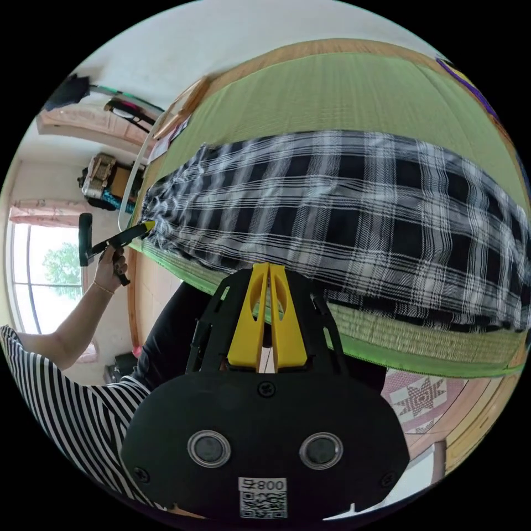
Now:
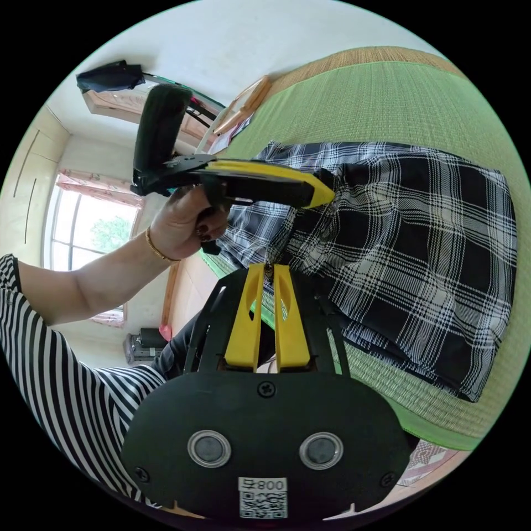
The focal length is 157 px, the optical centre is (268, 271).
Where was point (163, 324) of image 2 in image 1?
[135, 346]
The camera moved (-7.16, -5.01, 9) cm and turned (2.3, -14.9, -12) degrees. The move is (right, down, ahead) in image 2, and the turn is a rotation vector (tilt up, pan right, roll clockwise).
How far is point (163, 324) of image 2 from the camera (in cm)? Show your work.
Match in image 1: (135, 346)
Lens distortion: too large to triangulate
Depth ≈ 324.0 cm
